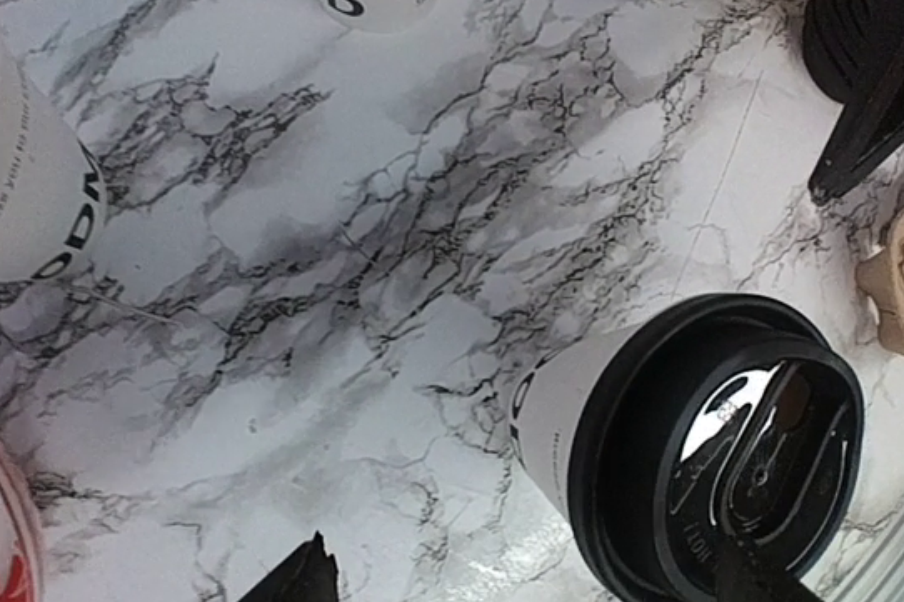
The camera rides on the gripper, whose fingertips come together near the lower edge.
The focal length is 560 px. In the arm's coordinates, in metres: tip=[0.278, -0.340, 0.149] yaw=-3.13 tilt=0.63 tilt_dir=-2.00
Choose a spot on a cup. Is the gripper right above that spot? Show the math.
Cup: pixel (40, 190)
Where the gripper would land: (429, 453)
Offset right in the image ≈ -0.138 m
Offset up in the image ≈ 0.090 m
Image right, in the arm's axes = (cos(yaw), sin(yaw)) = (cos(-3.13), sin(-3.13)) = (-1.000, -0.012)
Image up, in the arm's axes = (-sin(yaw), cos(yaw)) = (0.012, -1.000)
Move = offset right × image right + offset up × image up = -0.138 × (-1.000, -0.012) + 0.090 × (0.012, -1.000) = (0.139, -0.088) m
Goal = tip + move = (0.278, -0.340) + (0.139, -0.088) = (0.417, -0.428) m
Length of the move = √(0.139² + (-0.088)²) = 0.165 m
Lined up (within 0.02 m)? 0.165 ≥ 0.02, so no
